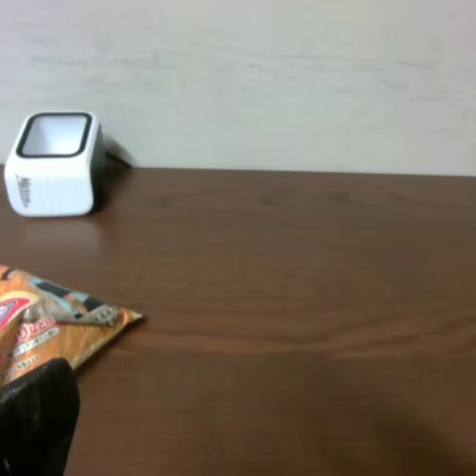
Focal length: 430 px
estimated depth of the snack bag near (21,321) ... 28.0 centimetres
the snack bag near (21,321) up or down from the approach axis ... Down
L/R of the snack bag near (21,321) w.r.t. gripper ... Left
